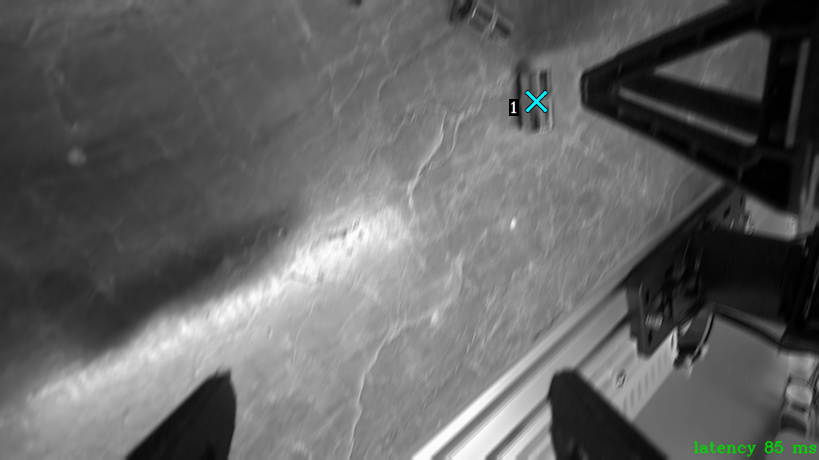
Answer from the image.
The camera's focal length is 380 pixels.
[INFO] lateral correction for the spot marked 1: right: 0.078m
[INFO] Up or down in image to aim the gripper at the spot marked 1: up
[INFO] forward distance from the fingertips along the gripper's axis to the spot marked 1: 0.136m
